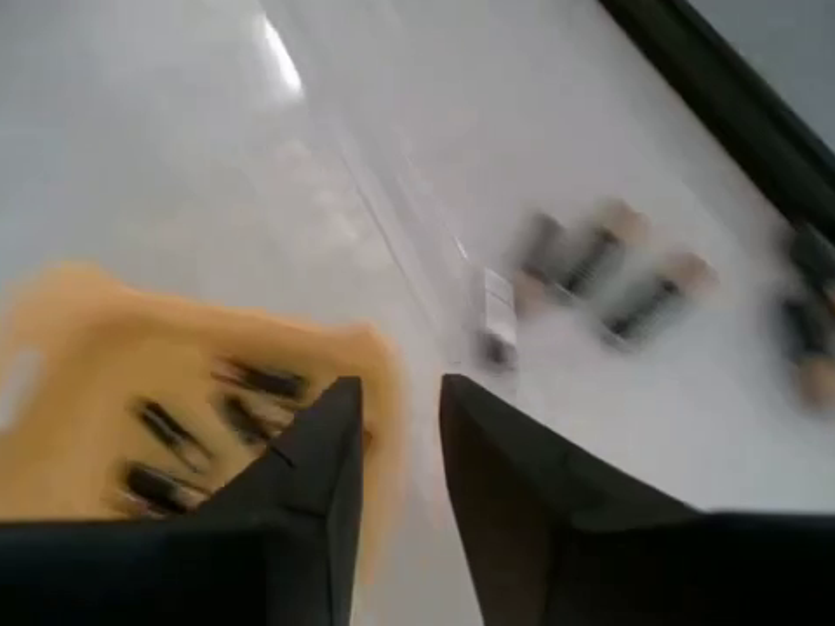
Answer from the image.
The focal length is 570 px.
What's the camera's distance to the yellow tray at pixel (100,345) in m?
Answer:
0.236 metres
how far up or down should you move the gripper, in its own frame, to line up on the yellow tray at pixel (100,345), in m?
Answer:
0.040 metres down
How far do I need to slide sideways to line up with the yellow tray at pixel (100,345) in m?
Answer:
0.115 metres left
